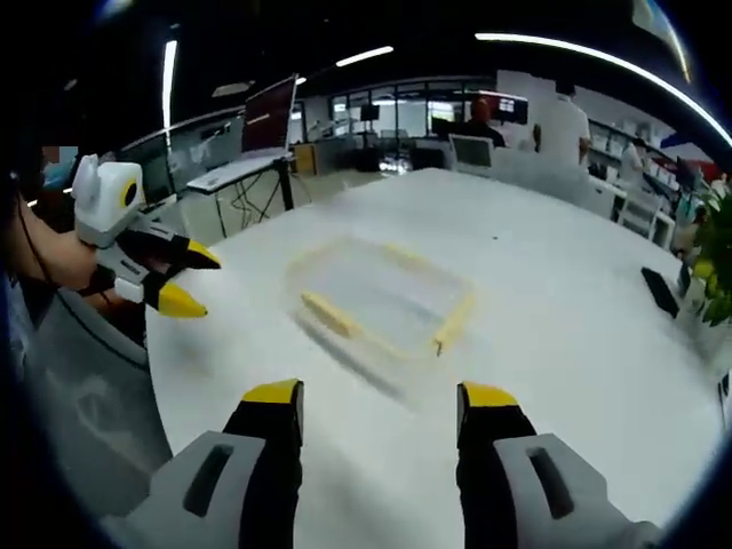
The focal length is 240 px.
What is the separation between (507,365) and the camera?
0.693 ft

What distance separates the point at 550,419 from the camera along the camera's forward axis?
0.499 ft

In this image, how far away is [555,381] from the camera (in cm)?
18.4

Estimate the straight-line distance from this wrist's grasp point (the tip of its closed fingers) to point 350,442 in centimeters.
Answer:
9.1

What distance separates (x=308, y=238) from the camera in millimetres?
466

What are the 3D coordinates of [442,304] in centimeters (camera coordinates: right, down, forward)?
(8.2, 3.3, 29.3)

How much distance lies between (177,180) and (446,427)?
217.82 inches

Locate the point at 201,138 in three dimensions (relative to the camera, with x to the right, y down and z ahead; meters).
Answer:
(-3.623, -2.901, 3.454)

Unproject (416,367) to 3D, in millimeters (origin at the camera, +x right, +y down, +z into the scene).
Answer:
(40, 87, 222)

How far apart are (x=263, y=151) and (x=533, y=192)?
98.3cm

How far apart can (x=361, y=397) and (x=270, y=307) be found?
0.586 feet

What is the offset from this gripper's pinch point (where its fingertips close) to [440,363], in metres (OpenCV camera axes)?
(0.053, 0.029, 0.096)

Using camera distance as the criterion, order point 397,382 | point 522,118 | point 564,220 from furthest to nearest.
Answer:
point 522,118 → point 564,220 → point 397,382

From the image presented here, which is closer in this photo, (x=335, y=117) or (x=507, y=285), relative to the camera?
(x=507, y=285)

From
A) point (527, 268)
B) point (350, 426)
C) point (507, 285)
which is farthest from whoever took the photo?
point (527, 268)

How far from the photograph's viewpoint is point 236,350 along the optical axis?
0.790 feet

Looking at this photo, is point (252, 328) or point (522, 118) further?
point (522, 118)

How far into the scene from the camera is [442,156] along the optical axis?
397.6cm

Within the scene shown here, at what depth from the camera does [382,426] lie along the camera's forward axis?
17.5 centimetres

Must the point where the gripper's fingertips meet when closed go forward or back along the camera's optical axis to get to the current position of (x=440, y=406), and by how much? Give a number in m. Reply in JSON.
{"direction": "forward", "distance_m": 0.058}

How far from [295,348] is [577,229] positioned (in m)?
0.721

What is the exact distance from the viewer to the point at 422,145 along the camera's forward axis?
411.2 centimetres

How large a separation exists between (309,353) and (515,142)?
11.336ft

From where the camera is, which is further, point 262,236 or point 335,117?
point 335,117

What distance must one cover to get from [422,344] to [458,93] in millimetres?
5412

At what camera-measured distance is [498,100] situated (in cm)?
224.9

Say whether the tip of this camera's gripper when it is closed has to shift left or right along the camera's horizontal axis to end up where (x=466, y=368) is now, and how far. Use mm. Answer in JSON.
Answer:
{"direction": "right", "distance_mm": 77}
